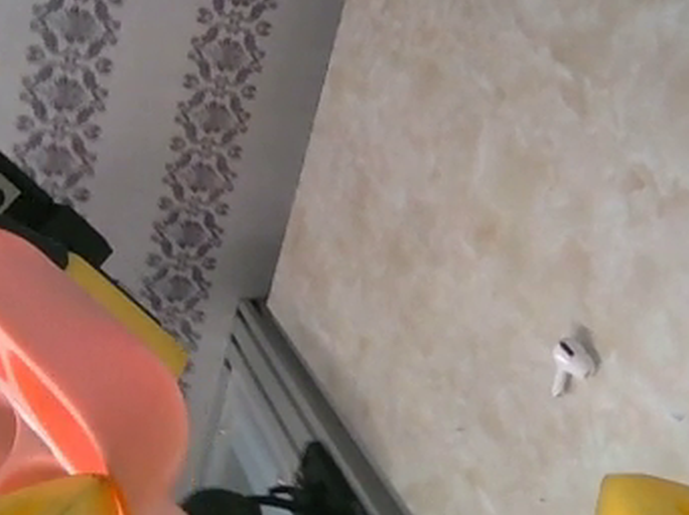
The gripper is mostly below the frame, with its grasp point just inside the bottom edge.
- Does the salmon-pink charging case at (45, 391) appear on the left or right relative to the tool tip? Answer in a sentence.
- The lateral correction needed for the salmon-pink charging case at (45, 391) is to the left.
